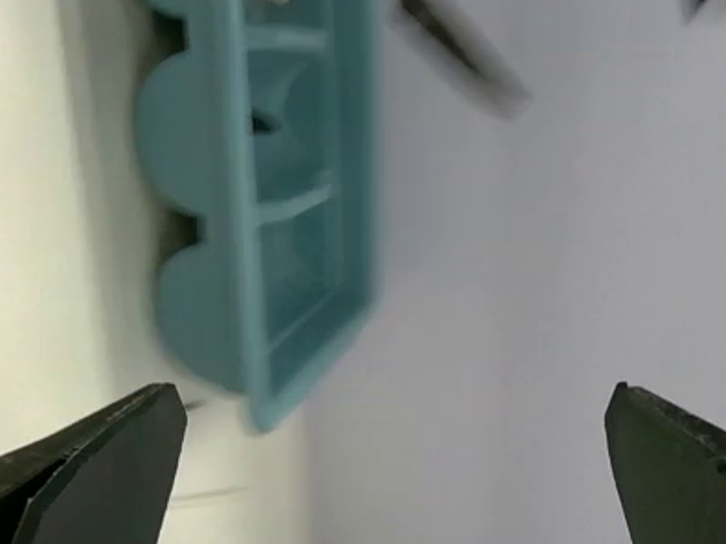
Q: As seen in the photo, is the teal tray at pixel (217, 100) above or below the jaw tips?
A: Above
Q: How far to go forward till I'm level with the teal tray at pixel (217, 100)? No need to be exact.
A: ~27 cm
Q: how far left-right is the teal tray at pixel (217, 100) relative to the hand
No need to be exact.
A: Left by 10 cm
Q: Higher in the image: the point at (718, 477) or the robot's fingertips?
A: The robot's fingertips
